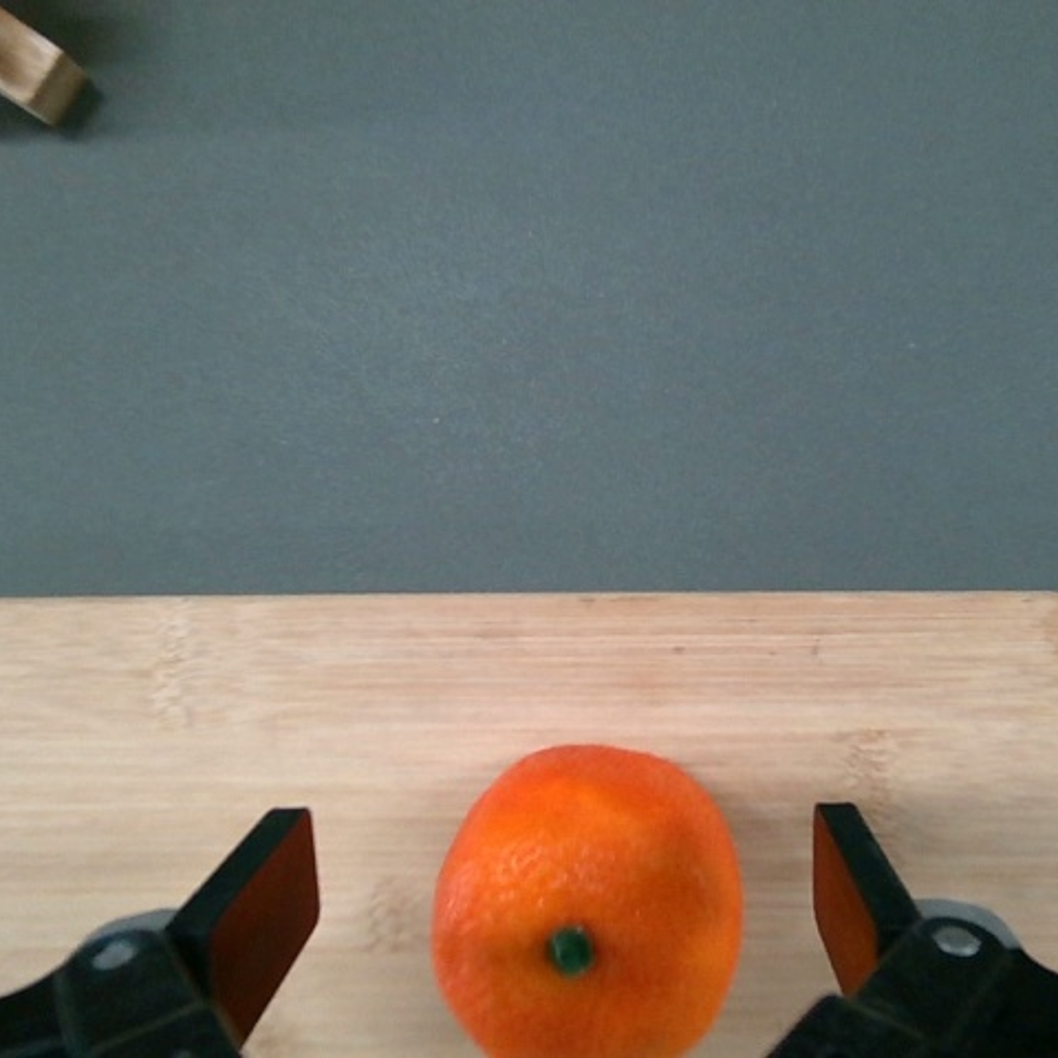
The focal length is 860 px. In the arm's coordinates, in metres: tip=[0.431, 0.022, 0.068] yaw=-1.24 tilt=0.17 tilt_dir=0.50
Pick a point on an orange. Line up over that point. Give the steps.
Orange: at (587, 898)
Spot straight below the gripper: (568, 859)
Offset right in the picture ≈ 0.004 m
Offset up in the picture ≈ -0.008 m
Picture right, in the arm's axes = (cos(yaw), sin(yaw)) = (cos(-1.24), sin(-1.24)) = (0.325, -0.946)
Picture up, in the arm's axes = (-sin(yaw), cos(yaw)) = (0.946, 0.325)
Move = offset right · picture right + offset up · picture up = 0.004 · (0.325, -0.946) + (-0.008) · (0.946, 0.325) = (-0.006, -0.006) m
Goal = tip + move = (0.431, 0.022) + (-0.006, -0.006) = (0.425, 0.016) m
Length of the move = √((-0.006)² + (-0.006)²) = 0.008 m
Lined up before the move (within 0.02 m)? 0.008 < 0.02, so yes
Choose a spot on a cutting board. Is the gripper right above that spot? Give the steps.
Cutting board: at (102, 739)
Spot straight below the gripper: (568, 859)
Offset right in the picture ≈ -0.129 m
Offset up in the picture ≈ 0.016 m
Picture right, in the arm's axes = (cos(yaw), sin(yaw)) = (cos(-1.24), sin(-1.24)) = (0.325, -0.946)
Picture up, in the arm's axes = (-sin(yaw), cos(yaw)) = (0.946, 0.325)
Move = offset right · picture right + offset up · picture up = -0.129 · (0.325, -0.946) + 0.016 · (0.946, 0.325) = (-0.027, 0.127) m
Goal = tip + move = (0.431, 0.022) + (-0.027, 0.127) = (0.404, 0.149) m
Length of the move = √((-0.027)² + 0.127²) = 0.130 m
Lined up (within 0.02 m)? 0.130 ≥ 0.02, so no
